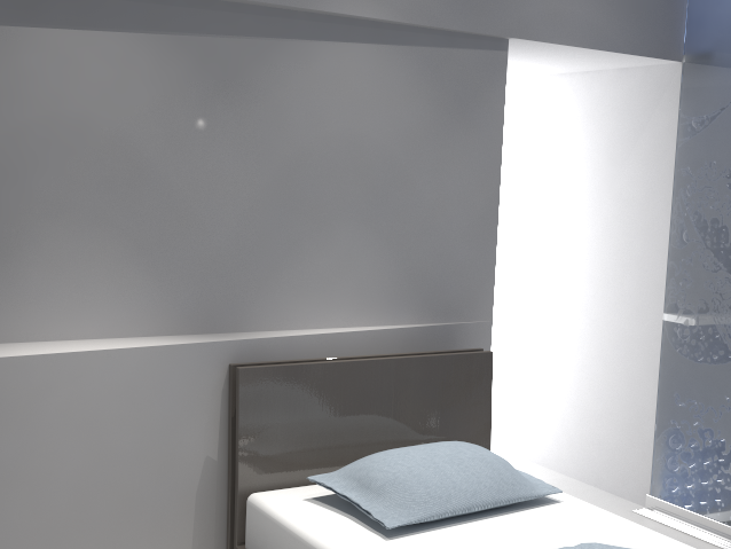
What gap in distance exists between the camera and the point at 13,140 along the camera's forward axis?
3030mm

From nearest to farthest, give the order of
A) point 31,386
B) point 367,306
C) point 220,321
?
1. point 31,386
2. point 220,321
3. point 367,306

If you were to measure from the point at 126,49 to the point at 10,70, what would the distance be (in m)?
0.36

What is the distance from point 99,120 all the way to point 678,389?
8.94ft

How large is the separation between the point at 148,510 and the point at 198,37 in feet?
5.00

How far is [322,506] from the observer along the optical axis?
3156mm

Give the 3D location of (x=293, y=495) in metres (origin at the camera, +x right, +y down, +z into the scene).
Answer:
(-0.23, 0.71, 3.25)

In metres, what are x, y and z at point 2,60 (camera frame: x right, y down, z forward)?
(-1.07, -0.63, 2.99)

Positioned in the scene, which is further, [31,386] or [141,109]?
[141,109]

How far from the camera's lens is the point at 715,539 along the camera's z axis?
4238 mm

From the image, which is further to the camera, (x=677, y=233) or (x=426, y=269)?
(x=677, y=233)

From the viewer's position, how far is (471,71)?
12.7ft

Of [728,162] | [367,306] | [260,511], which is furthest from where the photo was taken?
[728,162]

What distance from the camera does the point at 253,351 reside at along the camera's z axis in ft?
11.1

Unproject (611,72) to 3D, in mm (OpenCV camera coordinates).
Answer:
(1155, -948, 4796)

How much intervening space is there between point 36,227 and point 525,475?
1.77 m

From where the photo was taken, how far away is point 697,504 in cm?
436

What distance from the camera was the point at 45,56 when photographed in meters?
3.05

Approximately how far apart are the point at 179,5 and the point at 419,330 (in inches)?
57.0

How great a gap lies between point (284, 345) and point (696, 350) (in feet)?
6.30

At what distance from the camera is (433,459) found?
10.5 feet

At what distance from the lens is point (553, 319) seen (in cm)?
516

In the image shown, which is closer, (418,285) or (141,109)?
(141,109)
